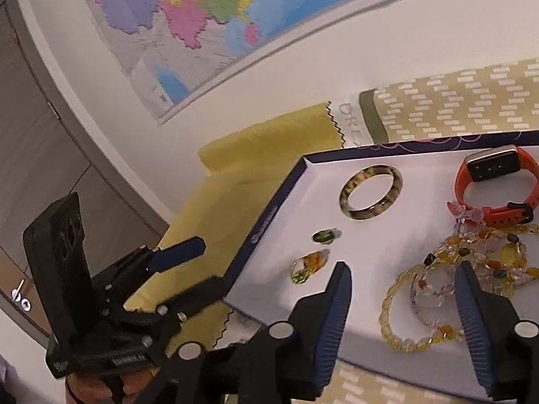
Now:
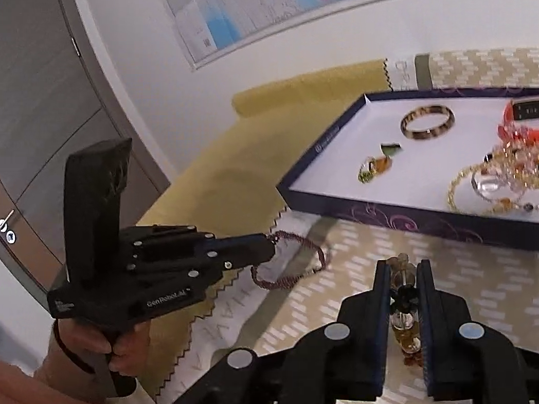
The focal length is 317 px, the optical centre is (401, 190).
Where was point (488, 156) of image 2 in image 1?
[430, 257]
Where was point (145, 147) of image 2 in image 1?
[143, 200]
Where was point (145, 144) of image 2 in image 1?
[142, 197]
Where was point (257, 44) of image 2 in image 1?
[206, 97]
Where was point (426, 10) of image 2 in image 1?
[360, 37]
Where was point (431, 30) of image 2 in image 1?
[371, 61]
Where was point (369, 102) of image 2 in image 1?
[310, 164]
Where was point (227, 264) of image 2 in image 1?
moved
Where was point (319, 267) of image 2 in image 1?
hidden
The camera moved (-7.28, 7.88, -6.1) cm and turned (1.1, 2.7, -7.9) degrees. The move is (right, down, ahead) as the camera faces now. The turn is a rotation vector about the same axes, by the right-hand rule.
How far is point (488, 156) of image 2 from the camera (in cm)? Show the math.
Match in image 1: (430, 257)
Lens distortion: small
With the camera's turn undone = (430, 257) rotated by (-1.1, -2.7, 7.9) degrees = (405, 266)
Parallax in y = 266 - 156 = 110 px
Pixels from centre = 266 - 190 = 76 px
Depth = (focal length · move down - pixels from centre · move ahead) / parallax = (317 · 7.88 - 76 · (-6.1)) / 110 = (2497.96 - (-463.6)) / 110 = 2961.56 / 110 = 26.9 cm
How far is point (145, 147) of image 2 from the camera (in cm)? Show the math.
Match in image 1: (143, 200)
Lens distortion: too large to triangulate
Depth by eye ≈ 112.2 cm
